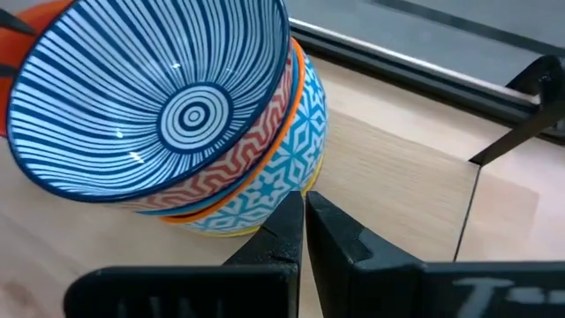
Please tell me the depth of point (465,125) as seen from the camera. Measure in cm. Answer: 26.5cm
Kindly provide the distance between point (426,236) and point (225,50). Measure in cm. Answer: 17.6cm
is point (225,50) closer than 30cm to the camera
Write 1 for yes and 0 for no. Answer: 1
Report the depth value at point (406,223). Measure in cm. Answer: 20.2cm
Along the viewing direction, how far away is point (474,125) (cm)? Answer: 26.4cm
